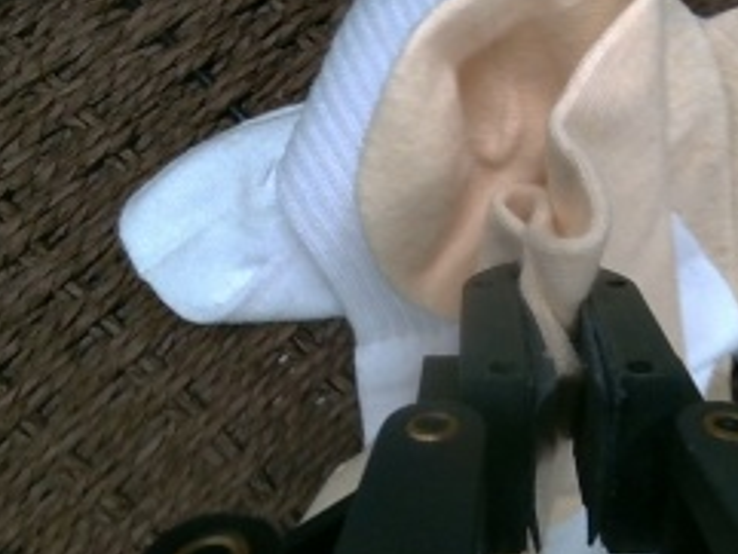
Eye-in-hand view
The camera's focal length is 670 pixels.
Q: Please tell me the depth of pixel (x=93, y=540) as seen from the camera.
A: Roughly 15.3 cm.
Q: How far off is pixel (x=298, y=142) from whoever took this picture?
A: 13.2 cm from the camera.
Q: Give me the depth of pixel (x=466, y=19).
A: That's 7.9 cm.
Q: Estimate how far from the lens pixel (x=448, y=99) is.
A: Approximately 8.4 cm.
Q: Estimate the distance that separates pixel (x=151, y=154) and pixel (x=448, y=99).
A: Estimated: 9.4 cm.
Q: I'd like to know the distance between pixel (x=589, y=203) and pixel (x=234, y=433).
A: I'd say 10.4 cm.
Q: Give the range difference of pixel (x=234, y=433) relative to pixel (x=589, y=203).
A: 7.4 cm more distance.
